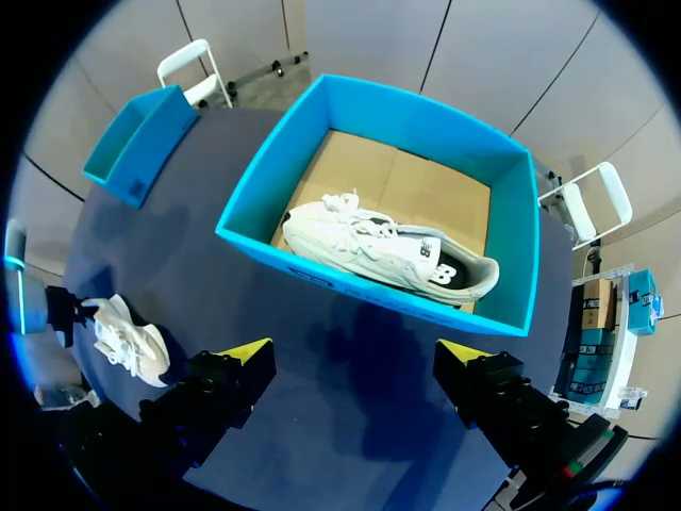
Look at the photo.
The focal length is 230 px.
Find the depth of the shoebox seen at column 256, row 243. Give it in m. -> 0.202 m
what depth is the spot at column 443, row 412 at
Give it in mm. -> 297 mm
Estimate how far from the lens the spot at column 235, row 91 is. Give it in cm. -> 141.4 cm
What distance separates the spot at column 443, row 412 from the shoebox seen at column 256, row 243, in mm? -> 380 mm
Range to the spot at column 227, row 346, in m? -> 0.307 m
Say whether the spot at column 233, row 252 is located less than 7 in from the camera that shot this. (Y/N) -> N
